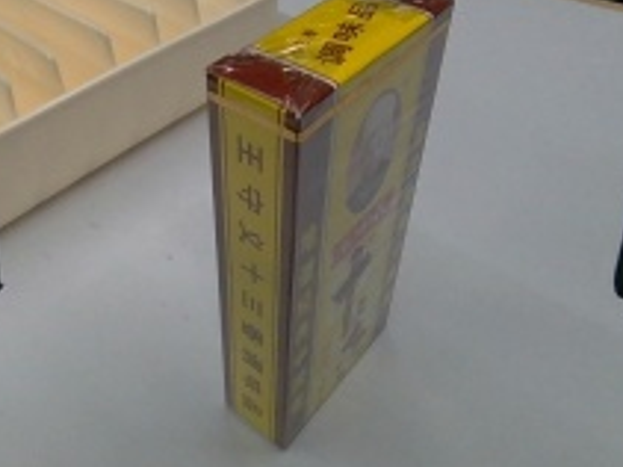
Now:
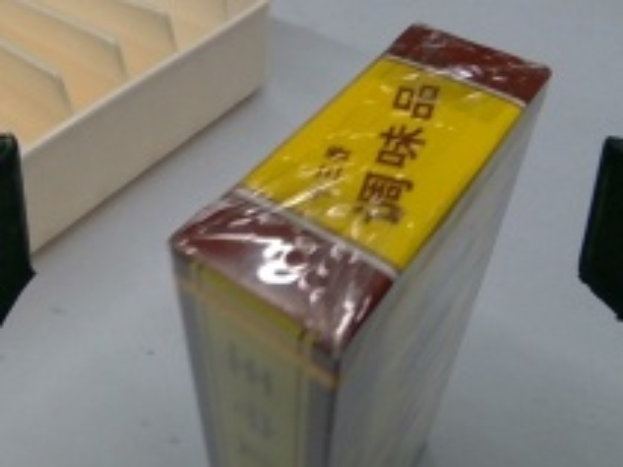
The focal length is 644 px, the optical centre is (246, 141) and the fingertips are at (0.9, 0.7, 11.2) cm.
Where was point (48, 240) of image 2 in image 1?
[87, 173]
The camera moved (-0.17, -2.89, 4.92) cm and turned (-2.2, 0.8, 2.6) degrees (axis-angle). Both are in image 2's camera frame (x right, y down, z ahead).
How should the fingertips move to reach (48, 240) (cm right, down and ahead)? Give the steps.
In image 1: (87, 173)
Lens distortion: small
With the camera's turn undone = (87, 173) rotated by (2.2, -0.8, -2.6) degrees = (79, 156)
Shift in y = 156 - 240 = -84 px
Pixels from centre = 156 - 141 = 15 px
Depth = (focal length * move down - pixels from centre * move ahead) / shift = (644 * (-2.89) - 15 * 4.92) / (-84) = (-1861.16 - 73.8) / (-84) = -1934.96 / (-84) = 23.0 cm
Right of the camera = (x - centre x) * depth / focal length = (48 - 246) * 23.0 / 644 = -7.1 cm
Down from the camera = (y - centre y) * depth / focal length = (240 - 141) * 23.0 / 644 = 3.5 cm
From the fingertips = (right, down, depth) - fingertips = (-7.1, 3.5, 23.0) - (0.9, 0.7, 11.2) = (-8.0, 2.8, 11.8) cm
Is that point where the fingertips would close? no
